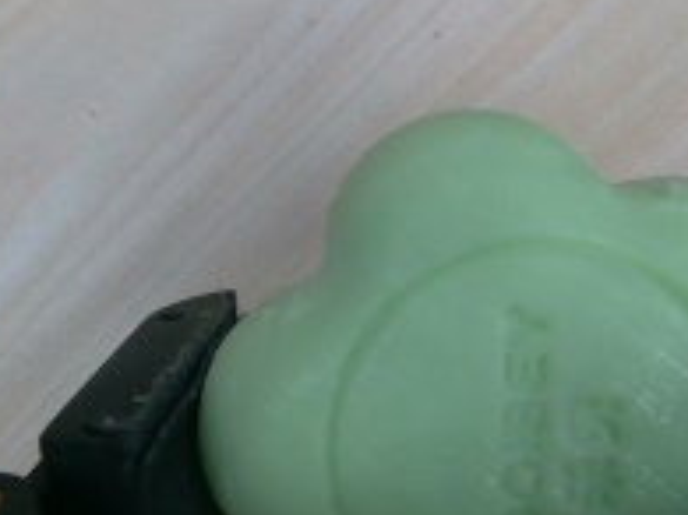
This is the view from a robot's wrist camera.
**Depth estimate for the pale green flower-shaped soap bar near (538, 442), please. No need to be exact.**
~0.07m

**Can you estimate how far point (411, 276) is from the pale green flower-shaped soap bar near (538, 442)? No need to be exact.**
~0.02m

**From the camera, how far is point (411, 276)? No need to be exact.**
~0.07m

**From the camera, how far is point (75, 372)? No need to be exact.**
~0.16m

